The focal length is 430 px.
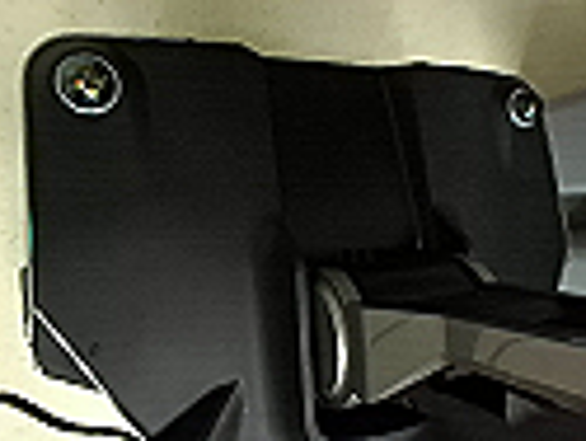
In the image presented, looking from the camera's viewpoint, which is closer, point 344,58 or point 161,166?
point 161,166

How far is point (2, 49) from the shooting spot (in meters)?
0.632

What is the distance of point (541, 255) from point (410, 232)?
7.83 inches

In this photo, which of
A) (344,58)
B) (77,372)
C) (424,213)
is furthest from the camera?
(344,58)

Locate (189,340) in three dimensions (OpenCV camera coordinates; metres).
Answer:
(-0.095, 0.111, 0.398)

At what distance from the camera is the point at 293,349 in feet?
1.316

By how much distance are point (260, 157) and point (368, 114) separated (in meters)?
0.184

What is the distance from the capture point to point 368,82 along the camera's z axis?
0.560 m

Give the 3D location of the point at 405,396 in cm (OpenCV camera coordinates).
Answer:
(8.3, 13.0, 31.2)

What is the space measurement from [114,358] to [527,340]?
0.331 meters

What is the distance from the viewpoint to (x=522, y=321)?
240 mm

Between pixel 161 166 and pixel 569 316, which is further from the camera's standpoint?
pixel 161 166

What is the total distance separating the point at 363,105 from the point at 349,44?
0.346 metres

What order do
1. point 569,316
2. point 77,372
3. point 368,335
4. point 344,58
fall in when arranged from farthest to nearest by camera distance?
point 344,58, point 77,372, point 368,335, point 569,316

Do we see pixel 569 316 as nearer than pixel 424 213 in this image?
Yes

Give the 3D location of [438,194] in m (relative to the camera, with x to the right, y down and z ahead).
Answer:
(0.177, -0.032, 0.514)

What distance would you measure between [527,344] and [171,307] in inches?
11.64

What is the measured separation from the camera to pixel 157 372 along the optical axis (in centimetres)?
39.0

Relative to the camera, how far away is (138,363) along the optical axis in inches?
15.26

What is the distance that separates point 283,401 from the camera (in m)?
0.396

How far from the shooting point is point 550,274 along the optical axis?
0.569 metres

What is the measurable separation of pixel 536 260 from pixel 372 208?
0.801 ft

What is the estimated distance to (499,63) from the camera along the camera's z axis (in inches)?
38.21
